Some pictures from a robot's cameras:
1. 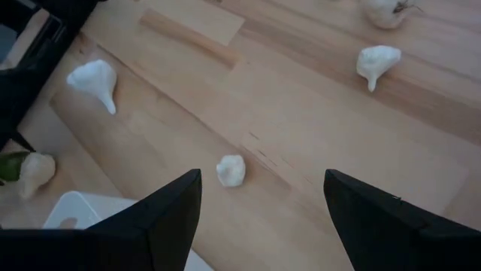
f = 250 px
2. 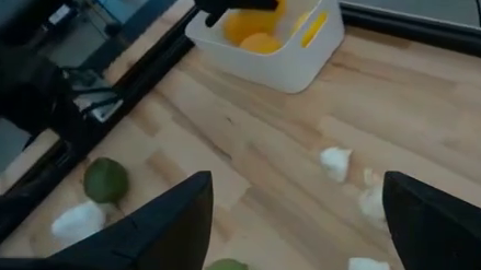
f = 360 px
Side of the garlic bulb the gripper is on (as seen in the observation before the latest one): left
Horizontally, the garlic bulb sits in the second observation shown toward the right.
